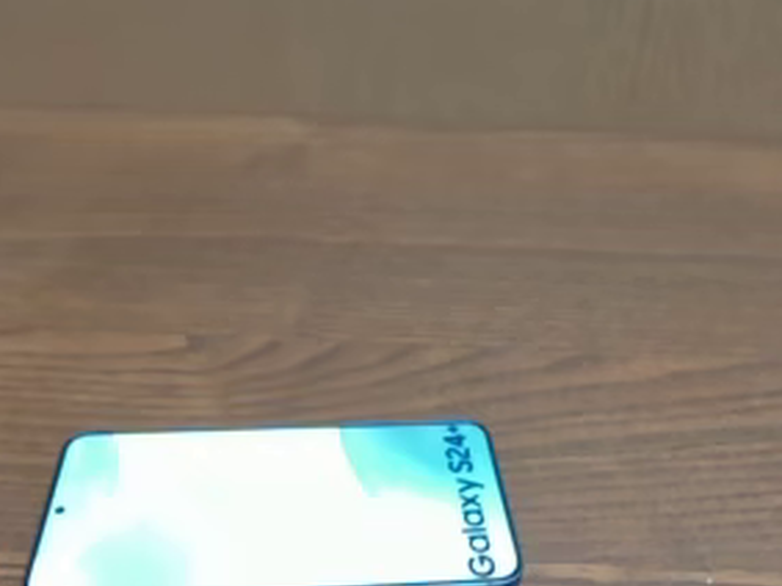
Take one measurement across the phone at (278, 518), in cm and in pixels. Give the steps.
Real size ≈ 15.6 cm
Opposite edges: (40, 527), (506, 510)
Apparent size = sqrt((506 - 40)^2 + (527 - 510)^2) = 466 px
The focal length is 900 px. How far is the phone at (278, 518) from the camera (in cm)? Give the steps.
Distance = focal length * real size / apparent size = 900 * 15.6 / 466 = 30.1 cm
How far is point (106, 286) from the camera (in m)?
0.433
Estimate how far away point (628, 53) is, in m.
0.598
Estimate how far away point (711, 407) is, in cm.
37.5
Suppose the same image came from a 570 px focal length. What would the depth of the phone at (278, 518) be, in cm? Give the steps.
Distance = focal length * real size / apparent size = 570 * 15.6 / 466 = 19.1 cm
